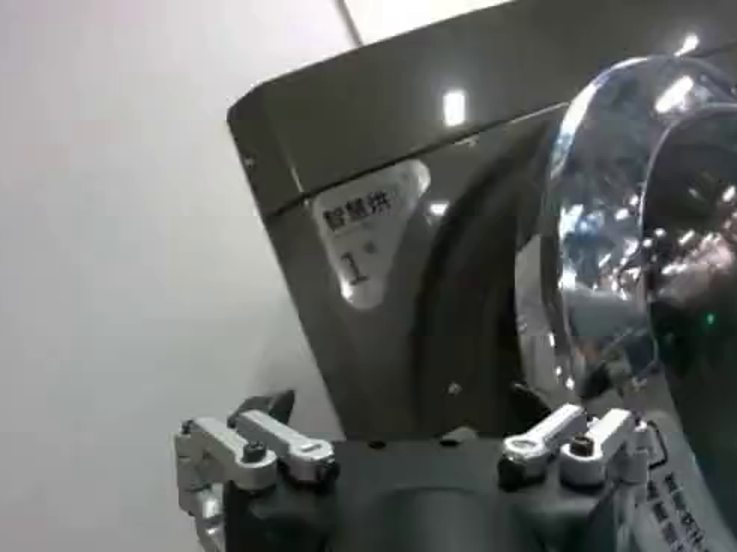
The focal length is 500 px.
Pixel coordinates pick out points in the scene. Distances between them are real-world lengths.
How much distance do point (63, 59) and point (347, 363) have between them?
123.7cm

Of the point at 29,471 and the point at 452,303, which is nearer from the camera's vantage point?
the point at 452,303

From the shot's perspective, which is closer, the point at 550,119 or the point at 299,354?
the point at 550,119

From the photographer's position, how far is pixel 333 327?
1.502 feet

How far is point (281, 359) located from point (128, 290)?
37.5 centimetres

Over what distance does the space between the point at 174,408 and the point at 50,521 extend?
310mm

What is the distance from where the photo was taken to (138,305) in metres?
1.11

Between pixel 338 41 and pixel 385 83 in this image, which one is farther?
pixel 338 41

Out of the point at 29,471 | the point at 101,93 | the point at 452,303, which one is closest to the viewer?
the point at 452,303

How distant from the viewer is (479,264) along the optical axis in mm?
469

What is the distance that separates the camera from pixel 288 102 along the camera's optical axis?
49.4cm

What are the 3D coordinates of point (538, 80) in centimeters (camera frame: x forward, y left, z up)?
(50.0, -17.3, 19.9)

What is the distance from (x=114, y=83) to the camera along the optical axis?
1.24m

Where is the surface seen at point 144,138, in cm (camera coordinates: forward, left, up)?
(121.2, 53.9, 33.1)

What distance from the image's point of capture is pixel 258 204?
0.49 meters

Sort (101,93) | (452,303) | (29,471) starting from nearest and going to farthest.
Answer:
(452,303), (29,471), (101,93)

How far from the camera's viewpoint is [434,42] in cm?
50.6

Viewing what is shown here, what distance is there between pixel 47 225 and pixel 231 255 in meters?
0.42

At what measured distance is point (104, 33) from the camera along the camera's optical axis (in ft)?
4.16

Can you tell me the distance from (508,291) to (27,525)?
1075 mm

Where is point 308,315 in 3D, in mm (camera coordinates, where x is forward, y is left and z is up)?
(469, 56, -38)

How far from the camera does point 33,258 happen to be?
111.6 cm

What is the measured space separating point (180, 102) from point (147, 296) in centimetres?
49.1
